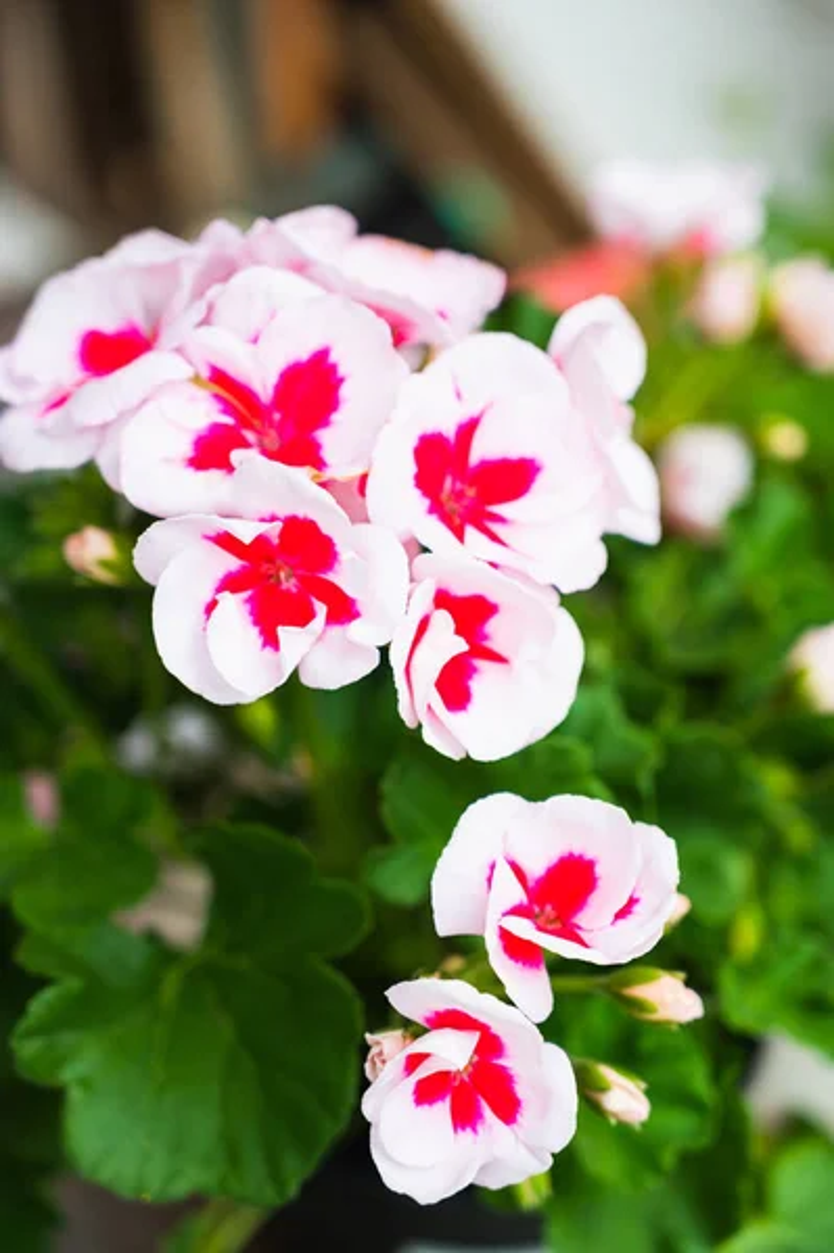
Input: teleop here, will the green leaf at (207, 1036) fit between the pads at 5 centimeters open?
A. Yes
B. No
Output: B.
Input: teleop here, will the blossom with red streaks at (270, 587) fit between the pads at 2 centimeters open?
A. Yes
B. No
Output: B.
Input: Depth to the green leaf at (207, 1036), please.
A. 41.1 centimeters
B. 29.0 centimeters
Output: A.
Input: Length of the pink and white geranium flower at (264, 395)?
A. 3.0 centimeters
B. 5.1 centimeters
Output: B.
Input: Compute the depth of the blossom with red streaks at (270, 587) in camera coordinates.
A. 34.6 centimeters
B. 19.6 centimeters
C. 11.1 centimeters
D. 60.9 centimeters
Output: A.
